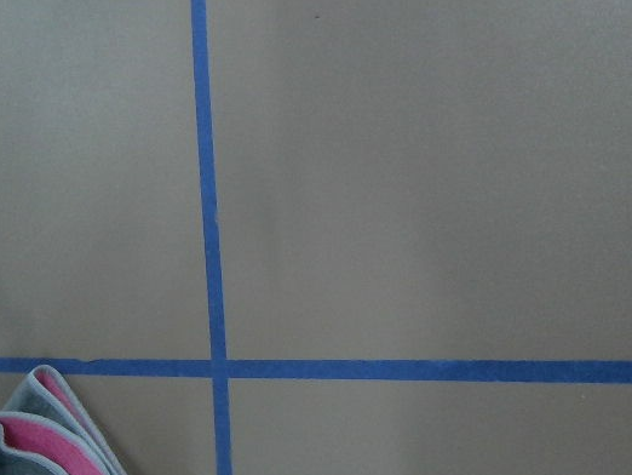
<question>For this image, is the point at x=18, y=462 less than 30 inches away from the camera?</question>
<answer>yes</answer>
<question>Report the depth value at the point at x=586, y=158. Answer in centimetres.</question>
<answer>Maybe 24.8 centimetres.</answer>
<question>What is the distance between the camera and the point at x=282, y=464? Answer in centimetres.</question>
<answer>I'd estimate 30.3 centimetres.</answer>
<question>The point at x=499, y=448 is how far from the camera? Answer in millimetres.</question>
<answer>Somewhere near 261 millimetres.</answer>
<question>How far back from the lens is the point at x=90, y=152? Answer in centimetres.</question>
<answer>The point at x=90, y=152 sits about 36.1 centimetres away.</answer>
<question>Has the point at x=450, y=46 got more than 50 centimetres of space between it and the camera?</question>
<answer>no</answer>
